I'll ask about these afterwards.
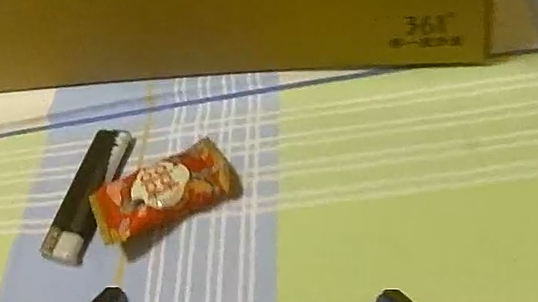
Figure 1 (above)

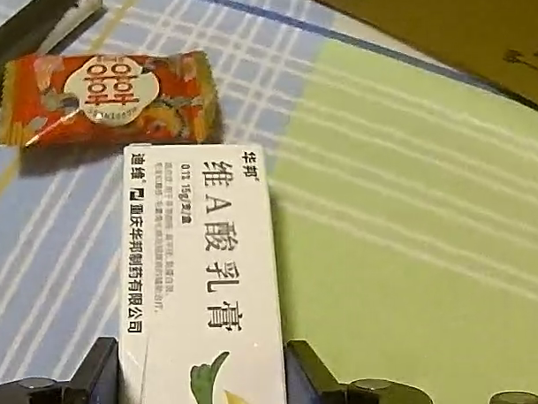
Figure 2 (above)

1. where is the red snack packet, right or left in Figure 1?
left
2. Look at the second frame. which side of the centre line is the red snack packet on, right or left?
left
